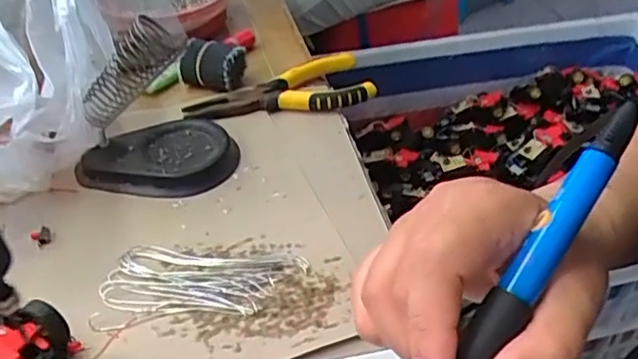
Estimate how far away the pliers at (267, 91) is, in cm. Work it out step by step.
Edge pixels: (181, 108), (355, 65)
Real span across the view: about 15.0 cm
Span in pixels = sqrt((355 - 181)^2 + (108 - 65)^2) = 179 px
Focal length: about 620 px
Distance from the camera = focal length * real span / span in pixels = 620 * 15.0 / 179 = 52.0 cm
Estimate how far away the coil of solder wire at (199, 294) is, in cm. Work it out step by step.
Edge pixels: (98, 291), (309, 267)
Real span across the view: about 13.1 cm
Span in pixels = sqrt((309 - 98)^2 + (291 - 267)^2) = 212 px
Distance from the camera = focal length * real span / span in pixels = 620 * 13.1 / 212 = 38.3 cm
